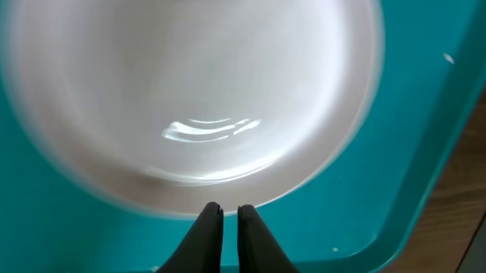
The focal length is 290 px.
the teal tray located at [31, 225] along-axis offset from the jaw tips: 8.3cm
Wrist image vertical direction from the tool axis for the teal tray located at [31, 225]: down
the teal tray located at [31, 225] left-right offset relative to the gripper: 14.9cm left
